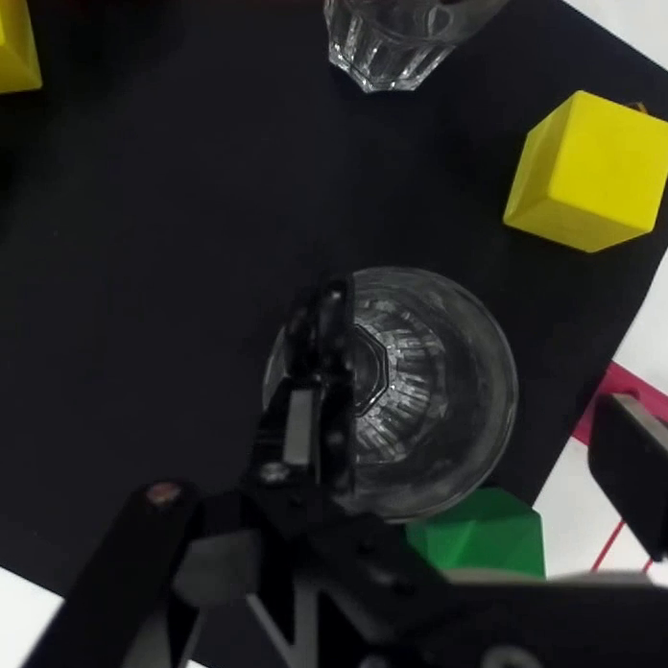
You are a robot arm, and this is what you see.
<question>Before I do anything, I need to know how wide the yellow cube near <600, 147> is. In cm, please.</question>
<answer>6.5</answer>
